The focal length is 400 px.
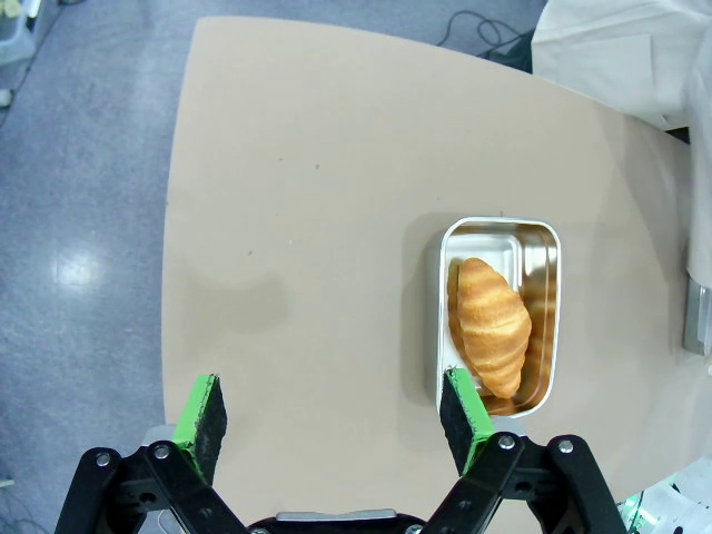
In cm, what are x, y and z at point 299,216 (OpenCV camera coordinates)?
(-4.9, -4.9, 34.7)

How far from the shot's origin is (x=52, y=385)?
3.400ft

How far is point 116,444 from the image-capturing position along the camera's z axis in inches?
43.12

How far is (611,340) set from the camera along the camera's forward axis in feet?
1.45

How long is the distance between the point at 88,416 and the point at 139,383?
0.25 m

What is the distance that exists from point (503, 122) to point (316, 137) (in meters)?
0.20

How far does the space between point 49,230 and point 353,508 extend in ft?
3.99

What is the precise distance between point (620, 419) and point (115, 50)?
1592mm

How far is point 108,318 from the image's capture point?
3.528 feet

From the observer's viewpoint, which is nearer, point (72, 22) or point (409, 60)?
point (409, 60)

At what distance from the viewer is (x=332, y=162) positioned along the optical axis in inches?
13.77

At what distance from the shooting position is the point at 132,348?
3.599 ft

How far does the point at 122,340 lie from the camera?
1.09 m

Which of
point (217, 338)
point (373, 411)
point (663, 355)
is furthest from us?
point (663, 355)

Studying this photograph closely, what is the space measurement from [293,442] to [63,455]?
4.190 ft

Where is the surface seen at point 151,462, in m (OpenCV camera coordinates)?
(-0.050, 0.047, 0.083)

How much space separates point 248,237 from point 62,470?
1.40m

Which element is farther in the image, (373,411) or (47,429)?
(47,429)

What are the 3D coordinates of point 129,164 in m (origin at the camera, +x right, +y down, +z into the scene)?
(-0.684, -0.328, 1.061)

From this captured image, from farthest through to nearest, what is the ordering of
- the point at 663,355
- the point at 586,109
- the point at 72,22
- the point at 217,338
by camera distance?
the point at 72,22 > the point at 663,355 > the point at 586,109 > the point at 217,338

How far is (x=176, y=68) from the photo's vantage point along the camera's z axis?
3.505 ft

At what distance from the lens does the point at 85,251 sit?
3.434 ft

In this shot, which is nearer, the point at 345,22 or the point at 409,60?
the point at 409,60
